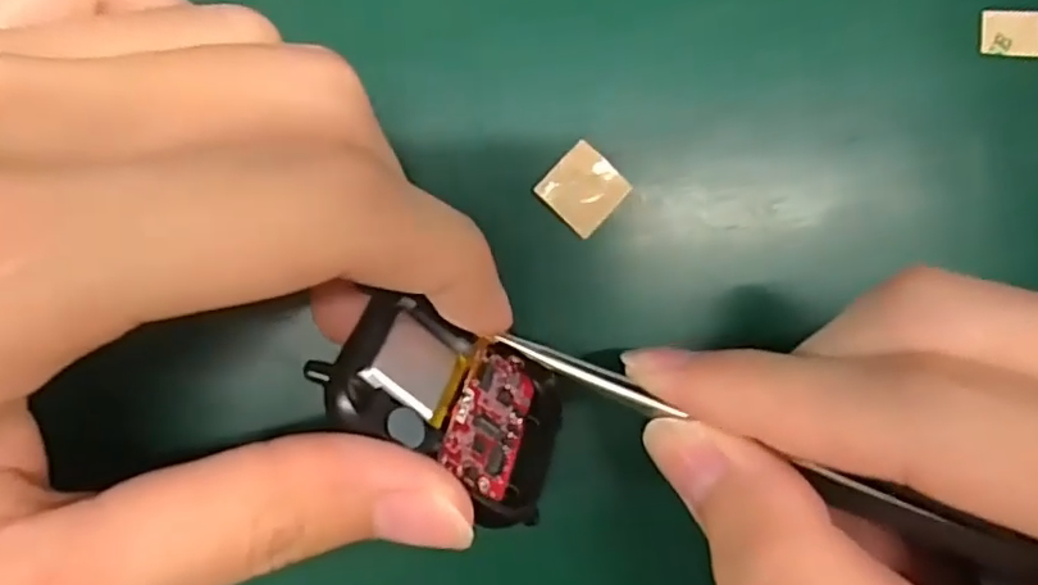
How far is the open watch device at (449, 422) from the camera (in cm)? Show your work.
Edges: (305, 363), (537, 521)
Real size ~ 5.1 cm
Size in pixels = sqrt((537 - 305)**2 + (521 - 363)**2) = 281 px
Focal length ~ 730 px
Distance from the camera = focal length * real size / size in pixels = 730 * 5.1 / 281 = 13.2 cm
